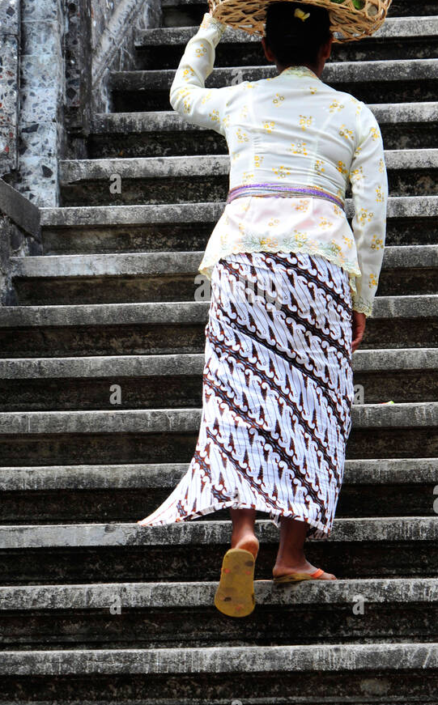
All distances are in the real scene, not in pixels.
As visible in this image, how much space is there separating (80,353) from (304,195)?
2.40 m

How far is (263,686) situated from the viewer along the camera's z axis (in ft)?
24.6

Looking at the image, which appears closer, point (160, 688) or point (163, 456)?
point (160, 688)

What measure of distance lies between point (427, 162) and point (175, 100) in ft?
9.10

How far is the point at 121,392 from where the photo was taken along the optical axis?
9.82m

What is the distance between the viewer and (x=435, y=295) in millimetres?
9792

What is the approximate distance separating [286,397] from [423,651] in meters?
0.83

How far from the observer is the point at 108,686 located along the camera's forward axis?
301 inches

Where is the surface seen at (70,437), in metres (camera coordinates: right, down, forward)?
(-0.44, 0.25, 9.47)

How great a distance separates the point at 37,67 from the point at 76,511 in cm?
299

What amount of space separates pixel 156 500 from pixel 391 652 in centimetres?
166

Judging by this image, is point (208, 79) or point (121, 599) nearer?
point (121, 599)

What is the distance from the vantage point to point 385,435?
905 cm

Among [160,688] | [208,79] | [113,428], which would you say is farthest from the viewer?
[208,79]

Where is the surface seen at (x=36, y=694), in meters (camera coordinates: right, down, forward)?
(-0.44, 0.82, 7.67)

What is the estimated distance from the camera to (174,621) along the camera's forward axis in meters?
7.89

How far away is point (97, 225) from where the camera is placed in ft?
36.8

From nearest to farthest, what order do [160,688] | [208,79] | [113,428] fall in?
1. [160,688]
2. [113,428]
3. [208,79]

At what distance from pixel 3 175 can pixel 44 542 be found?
10.9ft

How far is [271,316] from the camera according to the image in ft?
26.0

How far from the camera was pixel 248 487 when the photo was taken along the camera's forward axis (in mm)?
7663

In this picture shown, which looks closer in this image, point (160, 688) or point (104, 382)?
point (160, 688)

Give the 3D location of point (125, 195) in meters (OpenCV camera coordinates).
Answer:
(-0.34, -0.57, 11.65)
